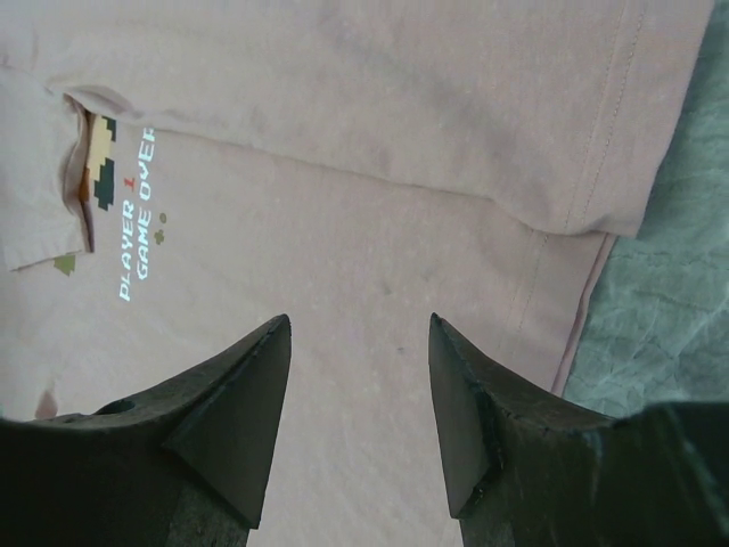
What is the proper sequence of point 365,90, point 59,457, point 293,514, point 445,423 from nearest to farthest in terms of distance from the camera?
1. point 59,457
2. point 445,423
3. point 365,90
4. point 293,514

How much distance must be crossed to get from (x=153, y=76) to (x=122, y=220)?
0.361 feet

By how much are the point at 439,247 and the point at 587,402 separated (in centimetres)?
9.1

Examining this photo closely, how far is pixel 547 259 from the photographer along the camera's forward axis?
0.604 feet

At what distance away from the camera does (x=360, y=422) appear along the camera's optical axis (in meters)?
0.247

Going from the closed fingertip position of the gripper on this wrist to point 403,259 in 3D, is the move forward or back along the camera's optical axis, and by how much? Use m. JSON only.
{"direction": "forward", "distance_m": 0.070}

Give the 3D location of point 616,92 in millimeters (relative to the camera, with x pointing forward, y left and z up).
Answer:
(161, -89, 65)

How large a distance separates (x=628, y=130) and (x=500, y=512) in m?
0.146

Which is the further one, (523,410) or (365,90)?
(365,90)

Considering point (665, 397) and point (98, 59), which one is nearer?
point (665, 397)

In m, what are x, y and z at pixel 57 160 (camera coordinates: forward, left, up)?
(0.361, 0.258, 0.091)

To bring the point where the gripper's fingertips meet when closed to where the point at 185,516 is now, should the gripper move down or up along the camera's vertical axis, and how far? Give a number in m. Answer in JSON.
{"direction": "down", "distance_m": 0.021}

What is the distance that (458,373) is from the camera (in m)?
0.096

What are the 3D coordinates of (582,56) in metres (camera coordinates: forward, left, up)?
(0.167, -0.078, 0.081)

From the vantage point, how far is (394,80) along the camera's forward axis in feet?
0.682

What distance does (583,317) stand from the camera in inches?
7.11

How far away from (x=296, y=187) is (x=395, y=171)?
0.207ft

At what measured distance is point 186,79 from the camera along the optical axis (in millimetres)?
278

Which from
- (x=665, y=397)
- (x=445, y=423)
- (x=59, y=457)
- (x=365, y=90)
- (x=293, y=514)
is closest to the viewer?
(x=59, y=457)

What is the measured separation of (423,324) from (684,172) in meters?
0.122

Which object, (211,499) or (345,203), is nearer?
(211,499)

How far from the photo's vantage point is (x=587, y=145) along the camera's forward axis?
168 mm

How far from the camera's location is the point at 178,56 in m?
0.280

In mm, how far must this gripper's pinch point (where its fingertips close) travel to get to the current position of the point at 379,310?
82

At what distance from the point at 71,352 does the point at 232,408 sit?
416 mm

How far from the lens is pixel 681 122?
0.156m

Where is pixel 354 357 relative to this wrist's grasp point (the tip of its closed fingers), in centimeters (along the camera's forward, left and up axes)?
(9.4, 0.5, -2.8)
